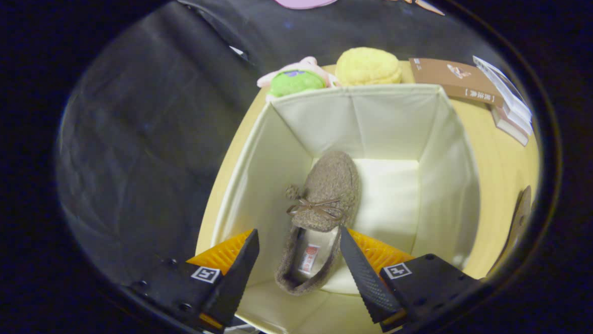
What's the depth of pixel x=410, y=111 in this frame?
Answer:
Pixel x=410, y=111 sits about 13.8 centimetres away.
Find the depth of pixel x=217, y=97.
Answer:
I'd estimate 57.8 centimetres.
So how much further back is pixel x=196, y=179 than pixel x=341, y=189, then?
Answer:
Just about 33.6 centimetres.
I'm trying to tell which is farther from the camera, pixel x=388, y=266 or pixel x=437, y=180.
Answer:
Pixel x=437, y=180 is deeper.
Pixel x=265, y=111 — depth?
Answer:
Somewhere near 18.3 centimetres.
So how far is pixel x=388, y=266 from pixel x=196, y=179?
Answer:
It's about 63.0 centimetres.
